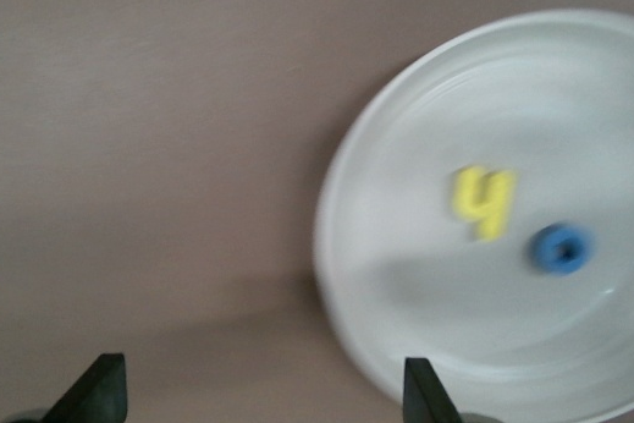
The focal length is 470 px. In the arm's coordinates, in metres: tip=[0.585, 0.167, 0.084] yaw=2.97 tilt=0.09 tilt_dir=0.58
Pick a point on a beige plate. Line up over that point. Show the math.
Beige plate: at (517, 218)
Spot straight below the gripper: (289, 277)
Offset right in the picture ≈ 0.114 m
Offset up in the picture ≈ 0.034 m
Picture right, in the arm's axes = (cos(yaw), sin(yaw)) = (cos(2.97), sin(2.97)) = (-0.985, 0.171)
Picture up, in the arm's axes = (-sin(yaw), cos(yaw)) = (-0.171, -0.985)
Move = offset right × picture right + offset up × picture up = 0.114 × (-0.985, 0.171) + 0.034 × (-0.171, -0.985) = (-0.118, -0.014) m
Target = tip + move = (0.585, 0.167) + (-0.118, -0.014) = (0.467, 0.153) m
Distance to move = √((-0.118)² + (-0.014)²) = 0.119 m
Lined up already (within 0.02 m)? 0.119 ≥ 0.02, so no
